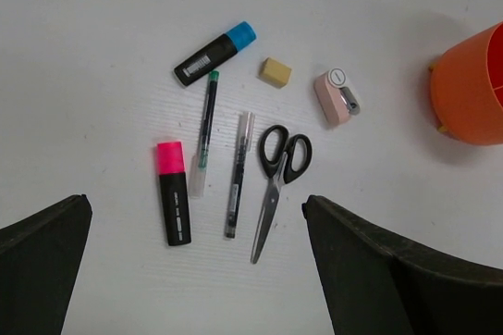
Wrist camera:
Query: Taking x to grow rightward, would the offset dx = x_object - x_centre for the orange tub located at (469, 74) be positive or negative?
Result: Positive.
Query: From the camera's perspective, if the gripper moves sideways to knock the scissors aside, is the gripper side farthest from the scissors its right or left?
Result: Left.
